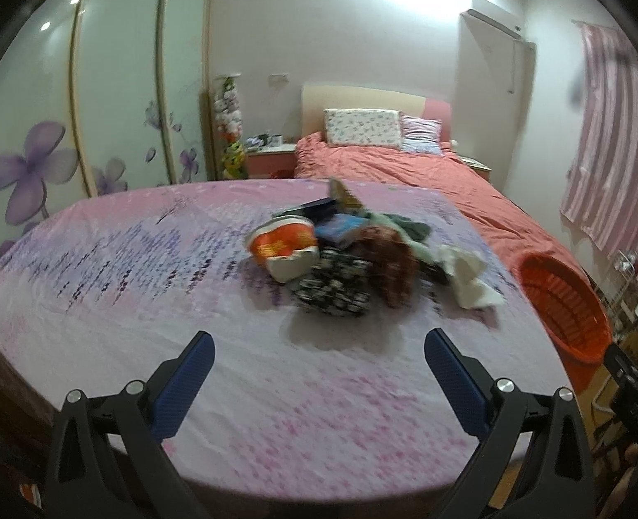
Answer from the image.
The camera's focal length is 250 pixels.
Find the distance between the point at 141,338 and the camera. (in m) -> 0.213 m.
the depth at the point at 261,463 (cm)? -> It's roughly 13.7 cm from the lens.
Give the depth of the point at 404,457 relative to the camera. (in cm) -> I'd say 14.1 cm.
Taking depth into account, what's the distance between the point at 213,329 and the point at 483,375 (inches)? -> It comes to 9.3 in.
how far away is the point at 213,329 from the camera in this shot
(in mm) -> About 235 mm.
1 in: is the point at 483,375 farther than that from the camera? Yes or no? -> yes
